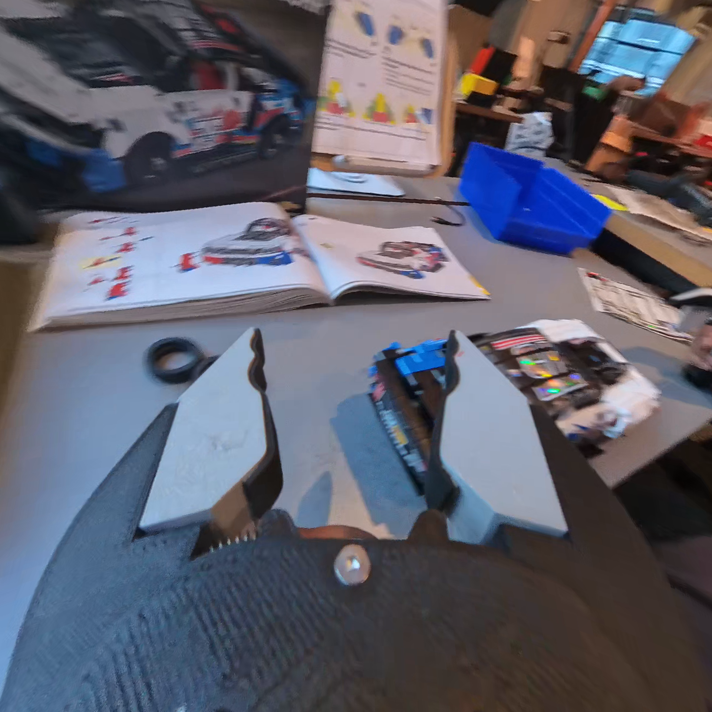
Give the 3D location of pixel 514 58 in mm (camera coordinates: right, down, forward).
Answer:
(1822, -3416, 3434)

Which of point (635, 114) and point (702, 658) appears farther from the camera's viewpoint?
point (635, 114)

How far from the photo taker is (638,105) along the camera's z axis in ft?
9.480

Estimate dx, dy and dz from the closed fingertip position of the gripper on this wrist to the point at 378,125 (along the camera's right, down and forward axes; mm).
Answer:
(39, -387, 368)

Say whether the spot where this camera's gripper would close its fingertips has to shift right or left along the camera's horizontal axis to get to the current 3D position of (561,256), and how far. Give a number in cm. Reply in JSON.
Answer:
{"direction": "right", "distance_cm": 44.4}

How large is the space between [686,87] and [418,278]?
24.391ft

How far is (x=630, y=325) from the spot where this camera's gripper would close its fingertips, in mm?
583

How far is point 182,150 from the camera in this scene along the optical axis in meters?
0.362

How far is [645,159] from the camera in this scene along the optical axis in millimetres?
3131

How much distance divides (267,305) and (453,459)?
288 millimetres

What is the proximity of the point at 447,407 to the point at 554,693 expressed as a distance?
56 millimetres

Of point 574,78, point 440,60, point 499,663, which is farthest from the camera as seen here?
point 574,78

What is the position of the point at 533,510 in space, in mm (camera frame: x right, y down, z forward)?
(37, 32, 62)

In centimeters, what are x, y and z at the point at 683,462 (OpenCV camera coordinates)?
(71.8, 23.3, 65.5)

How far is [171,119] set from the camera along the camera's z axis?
338 mm

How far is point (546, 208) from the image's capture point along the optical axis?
733mm

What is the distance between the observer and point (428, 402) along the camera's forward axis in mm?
209

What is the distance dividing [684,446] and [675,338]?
1.225ft

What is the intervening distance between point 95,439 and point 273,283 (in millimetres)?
198

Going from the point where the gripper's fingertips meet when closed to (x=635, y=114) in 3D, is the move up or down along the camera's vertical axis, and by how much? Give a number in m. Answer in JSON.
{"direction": "up", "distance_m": 2.345}

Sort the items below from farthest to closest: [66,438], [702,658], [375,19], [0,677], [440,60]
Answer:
[440,60] → [375,19] → [702,658] → [66,438] → [0,677]

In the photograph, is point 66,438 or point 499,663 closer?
point 499,663

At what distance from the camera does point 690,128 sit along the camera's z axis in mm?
2857

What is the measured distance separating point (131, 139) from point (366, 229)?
317 millimetres

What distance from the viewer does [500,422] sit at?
0.268 ft

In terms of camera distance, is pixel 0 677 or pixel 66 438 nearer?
pixel 0 677

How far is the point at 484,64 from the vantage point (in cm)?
351.2
